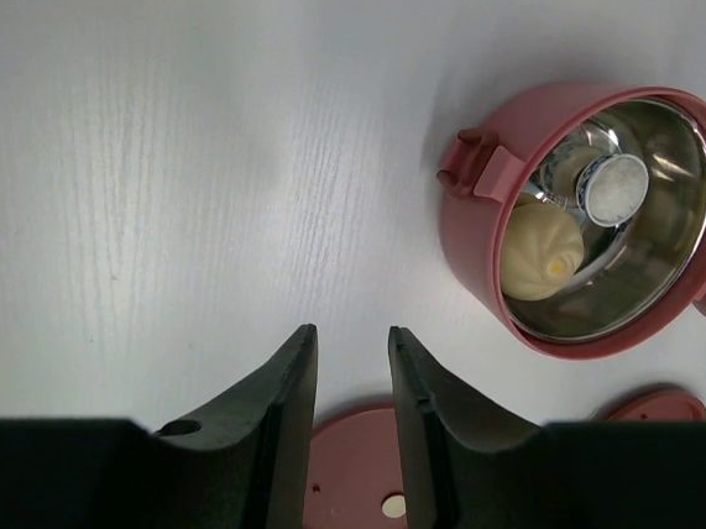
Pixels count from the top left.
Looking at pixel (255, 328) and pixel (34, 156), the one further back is pixel (255, 328).
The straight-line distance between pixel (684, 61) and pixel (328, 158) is 22.1 centimetres.
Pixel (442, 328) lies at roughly 31.5 centimetres from the camera.
